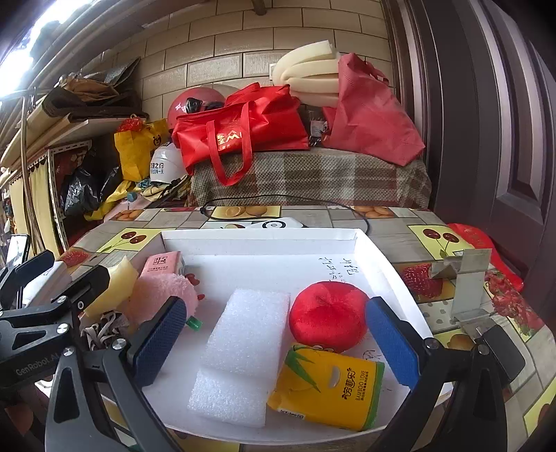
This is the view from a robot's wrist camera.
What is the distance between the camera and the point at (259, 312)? Estimated at 15.7 cm.
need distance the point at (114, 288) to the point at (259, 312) Somewhere around 12.4 cm.
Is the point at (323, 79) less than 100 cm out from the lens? yes
